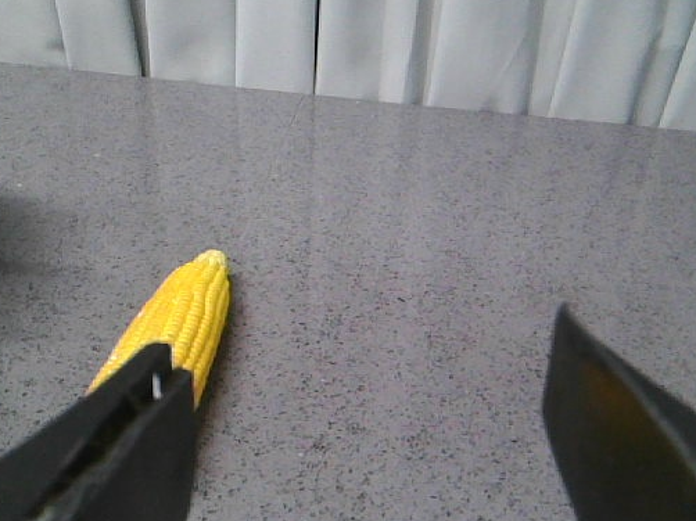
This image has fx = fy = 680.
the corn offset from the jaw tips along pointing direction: 0.229 meters.
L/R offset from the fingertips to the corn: 0.096 meters to the left.
